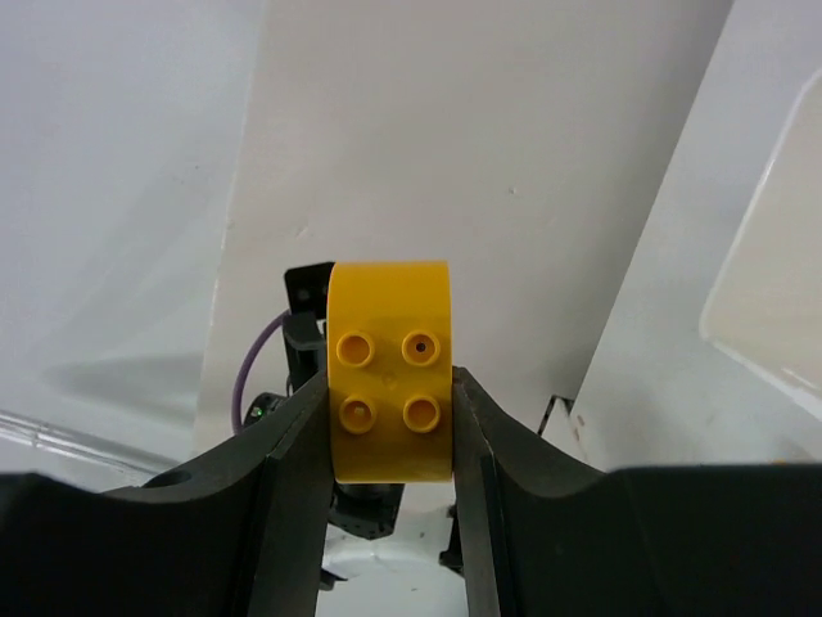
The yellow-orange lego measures 3.0 centimeters across.
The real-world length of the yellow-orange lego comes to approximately 5.6 centimeters.
